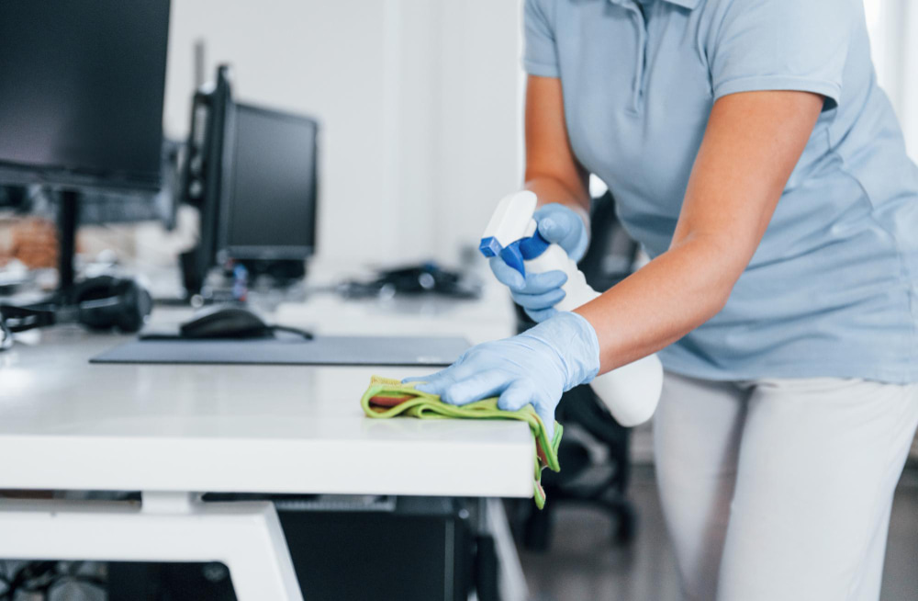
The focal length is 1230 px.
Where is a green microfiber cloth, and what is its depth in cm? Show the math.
Location: (437, 409)
Edge pixels: (367, 389), (556, 449)
Span in pixels = sqrt((556 - 367)^2 + (449 - 389)^2) = 198 px
Physical span: about 17.3 cm
Depth = focal length * physical span / span in pixels = 1230 * 17.3 / 198 = 107.5 cm
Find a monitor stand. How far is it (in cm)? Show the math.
Location: (67, 243)
Edge pixels: (64, 303), (69, 189)
Span in pixels = sqrt((69 - 64)^2 + (303 - 189)^2) = 114 px
Physical span: about 17.8 cm
Depth = focal length * physical span / span in pixels = 1230 * 17.8 / 114 = 192.1 cm
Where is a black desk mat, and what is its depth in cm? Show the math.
Location: (294, 350)
Edge pixels: (90, 361), (467, 347)
Span in pixels = sqrt((467 - 90)^2 + (361 - 347)^2) = 377 px
Physical span: about 43.6 cm
Depth = focal length * physical span / span in pixels = 1230 * 43.6 / 377 = 142.2 cm
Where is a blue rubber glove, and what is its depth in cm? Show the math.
Location: (523, 368)
Edge pixels: (419, 390), (598, 347)
Span in pixels = sqrt((598 - 419)^2 + (390 - 347)^2) = 184 px
Physical span: about 16.9 cm
Depth = focal length * physical span / span in pixels = 1230 * 16.9 / 184 = 113.0 cm
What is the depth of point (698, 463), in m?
1.64
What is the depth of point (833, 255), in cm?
148.5
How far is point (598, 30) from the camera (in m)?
1.55
